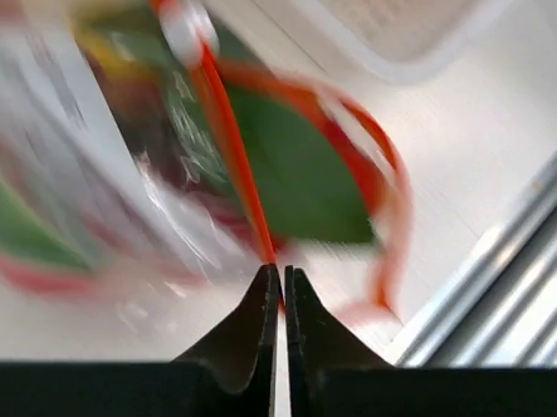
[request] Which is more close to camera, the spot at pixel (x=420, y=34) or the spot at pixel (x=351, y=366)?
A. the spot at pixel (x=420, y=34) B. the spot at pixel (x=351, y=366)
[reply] B
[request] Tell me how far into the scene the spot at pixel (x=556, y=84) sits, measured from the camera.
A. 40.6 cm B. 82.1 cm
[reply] A
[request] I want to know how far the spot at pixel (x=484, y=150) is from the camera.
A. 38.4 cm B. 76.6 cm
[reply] A
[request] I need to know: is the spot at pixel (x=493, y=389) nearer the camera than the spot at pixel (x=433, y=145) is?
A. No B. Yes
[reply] B
